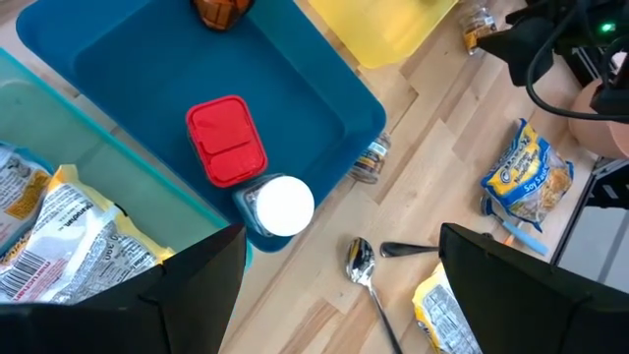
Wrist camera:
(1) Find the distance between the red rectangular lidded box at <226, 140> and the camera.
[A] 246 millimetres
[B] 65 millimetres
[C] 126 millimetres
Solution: [A] 246 millimetres
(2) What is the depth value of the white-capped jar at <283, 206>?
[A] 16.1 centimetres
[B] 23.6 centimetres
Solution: [B] 23.6 centimetres
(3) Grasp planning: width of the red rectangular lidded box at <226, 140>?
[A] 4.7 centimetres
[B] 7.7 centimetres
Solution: [A] 4.7 centimetres
